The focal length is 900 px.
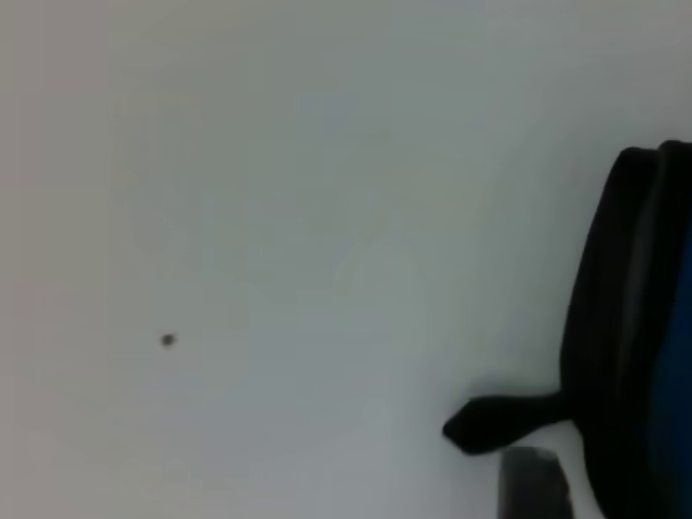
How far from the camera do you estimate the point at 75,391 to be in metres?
0.276

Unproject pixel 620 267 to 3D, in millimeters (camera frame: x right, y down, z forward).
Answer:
(76, 2, 247)

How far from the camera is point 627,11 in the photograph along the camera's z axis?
282 mm

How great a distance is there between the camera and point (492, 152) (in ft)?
0.910

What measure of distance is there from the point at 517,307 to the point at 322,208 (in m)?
0.067

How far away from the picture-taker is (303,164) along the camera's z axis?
0.928ft

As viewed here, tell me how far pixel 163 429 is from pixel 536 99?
0.153 metres

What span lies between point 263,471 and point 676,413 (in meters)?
0.118

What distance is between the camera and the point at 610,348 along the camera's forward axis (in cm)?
24.6

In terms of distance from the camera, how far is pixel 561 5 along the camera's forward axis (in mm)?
285

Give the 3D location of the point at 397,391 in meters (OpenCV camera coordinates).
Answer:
(0.015, 0.039, 0.266)

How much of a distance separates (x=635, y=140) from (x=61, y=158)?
0.180 metres

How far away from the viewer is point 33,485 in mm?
272

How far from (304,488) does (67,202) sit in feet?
0.382

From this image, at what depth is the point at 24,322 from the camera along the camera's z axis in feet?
0.925

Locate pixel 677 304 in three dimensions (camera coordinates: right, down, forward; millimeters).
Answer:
(91, 12, 243)

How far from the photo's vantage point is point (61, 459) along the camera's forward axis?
272 millimetres

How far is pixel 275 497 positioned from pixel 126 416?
51 mm
